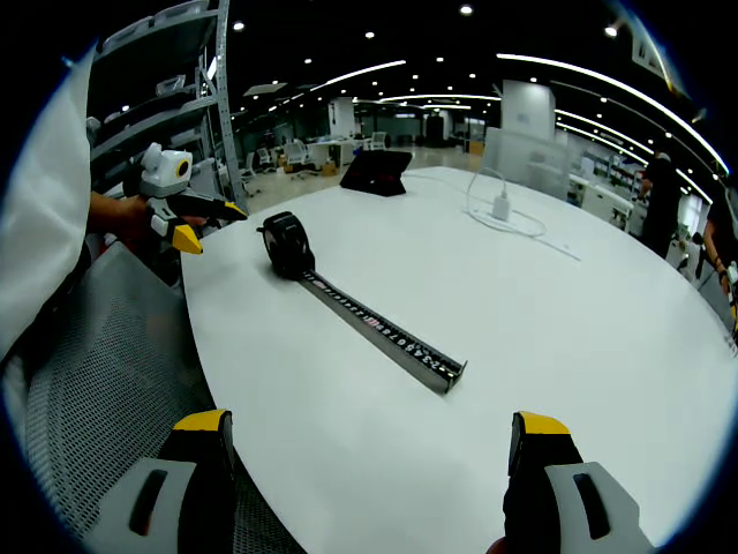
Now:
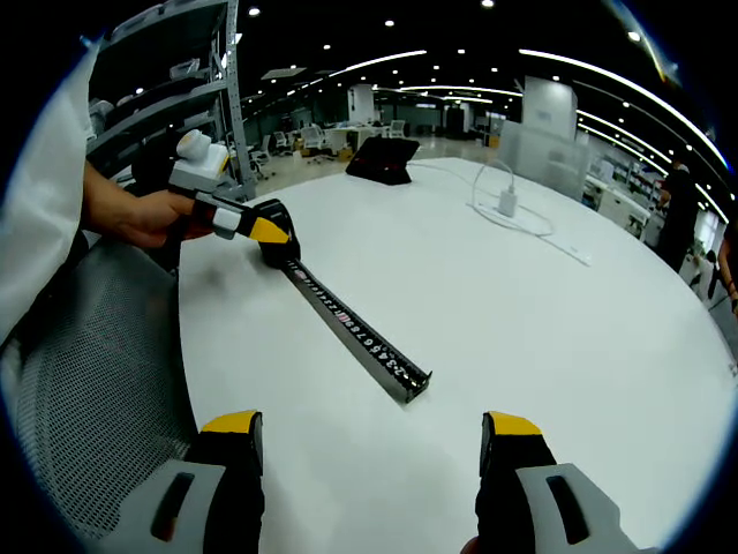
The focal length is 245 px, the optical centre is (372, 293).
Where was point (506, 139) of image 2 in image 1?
[490, 145]
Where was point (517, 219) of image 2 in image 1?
[511, 223]
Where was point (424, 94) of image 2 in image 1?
[404, 104]
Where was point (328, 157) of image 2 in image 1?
[311, 172]
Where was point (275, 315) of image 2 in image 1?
[299, 324]
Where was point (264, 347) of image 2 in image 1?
[295, 356]
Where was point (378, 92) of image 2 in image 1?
[358, 105]
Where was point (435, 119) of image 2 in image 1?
[415, 128]
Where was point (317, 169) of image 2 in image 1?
[301, 184]
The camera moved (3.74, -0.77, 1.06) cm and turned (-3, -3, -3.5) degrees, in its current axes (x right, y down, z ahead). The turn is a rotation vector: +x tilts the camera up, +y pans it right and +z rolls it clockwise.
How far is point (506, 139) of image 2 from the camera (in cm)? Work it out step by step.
Match in image 1: (490, 145)
Lens distortion: too large to triangulate
Depth by eye ≈ 87.4 cm
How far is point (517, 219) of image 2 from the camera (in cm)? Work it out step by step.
Match in image 1: (511, 223)
Lens distortion: too large to triangulate
Depth by eye ≈ 42.1 cm
